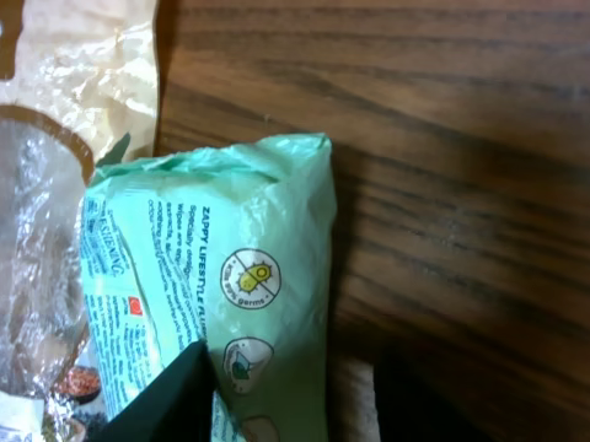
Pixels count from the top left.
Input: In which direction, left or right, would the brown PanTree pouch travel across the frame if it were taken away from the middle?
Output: left
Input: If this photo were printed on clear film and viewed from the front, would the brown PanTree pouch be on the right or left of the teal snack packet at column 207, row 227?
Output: left
